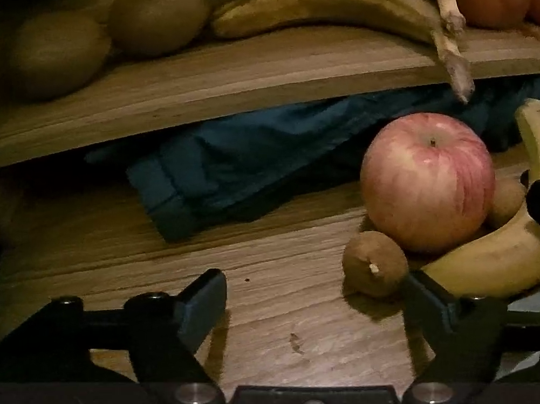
Q: Pushing the curved yellow banana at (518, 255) in a straight line until it touches the red apple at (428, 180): which way does the curved yellow banana travel in the camera's view, right or left?
A: Left.
Q: If someone pokes the left side of the curved yellow banana from the camera's perspective, does it slide closer or farther with respect to the red apple?
A: Farther.
Q: If you swept your eyes down from the top edge of the picture, which of the curved yellow banana or the red apple would you come to first?
A: The red apple.
